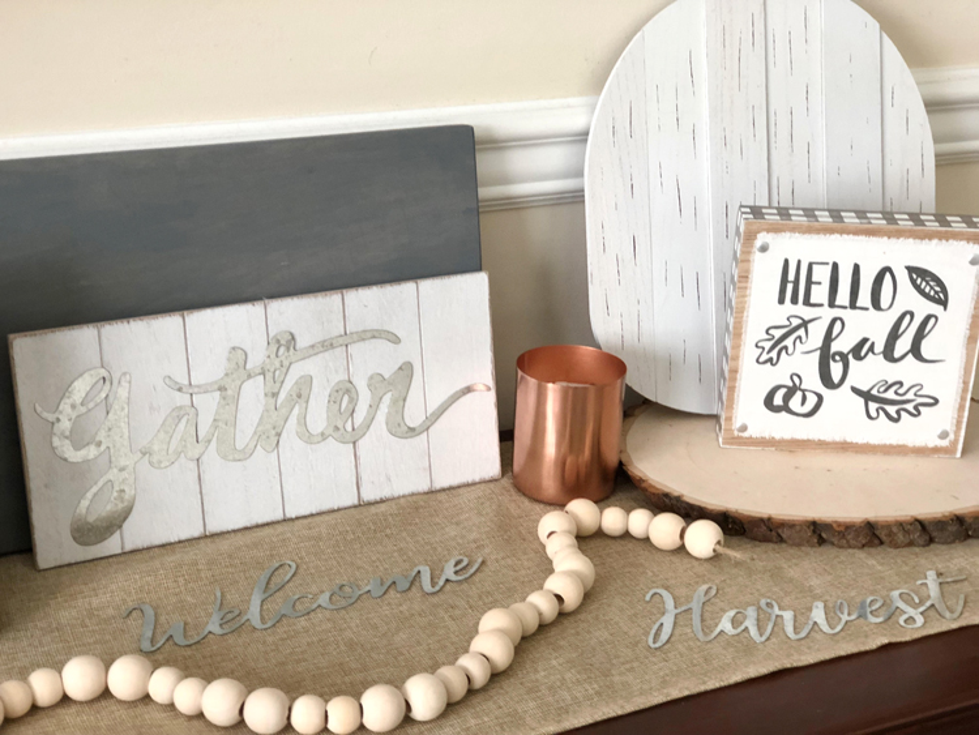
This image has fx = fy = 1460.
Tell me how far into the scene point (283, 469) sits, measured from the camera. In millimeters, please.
That's 995 millimeters.
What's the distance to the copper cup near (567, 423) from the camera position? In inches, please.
The depth is 39.7 inches.
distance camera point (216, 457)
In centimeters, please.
97.6 centimeters from the camera.
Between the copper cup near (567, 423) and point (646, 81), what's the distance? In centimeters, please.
26.1 centimeters or so.
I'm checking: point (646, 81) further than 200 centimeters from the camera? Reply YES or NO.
NO
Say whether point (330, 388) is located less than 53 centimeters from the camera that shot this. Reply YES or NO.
NO
